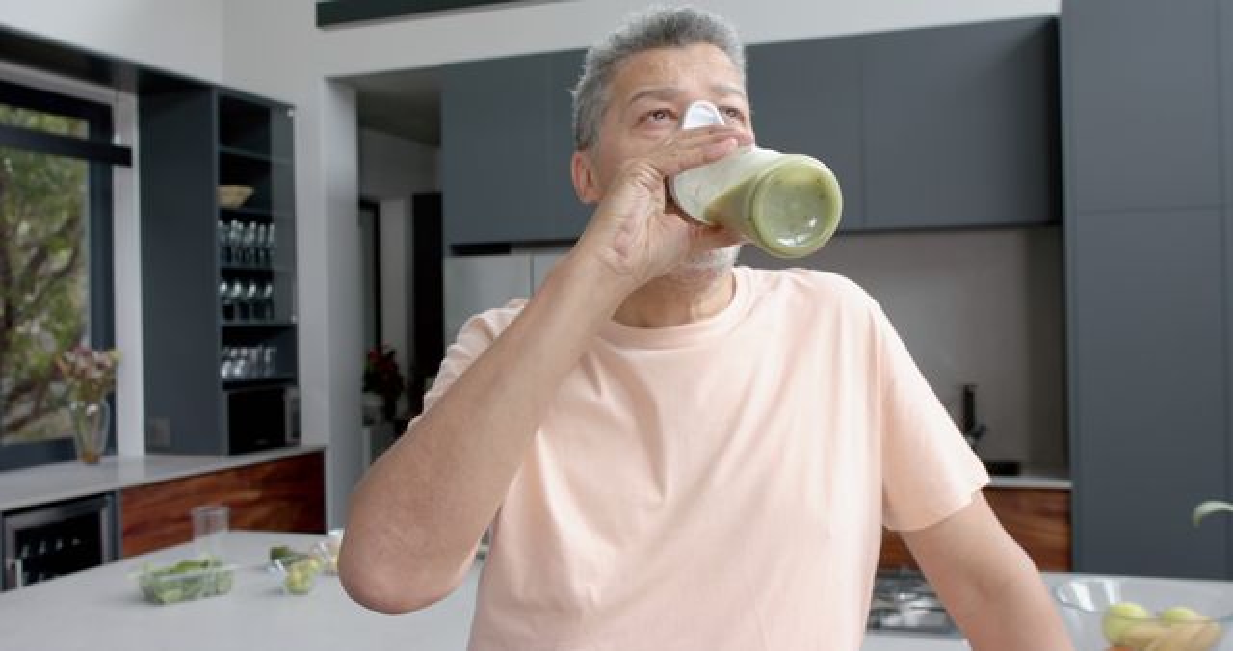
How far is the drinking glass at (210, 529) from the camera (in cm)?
227.3
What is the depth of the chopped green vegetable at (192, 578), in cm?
197.8
